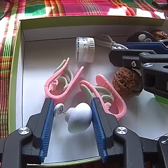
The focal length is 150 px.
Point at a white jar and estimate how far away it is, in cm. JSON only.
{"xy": [85, 49], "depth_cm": 14.8}
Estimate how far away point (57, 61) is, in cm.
16.7
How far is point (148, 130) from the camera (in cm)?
12.1
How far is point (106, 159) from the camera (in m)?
0.064
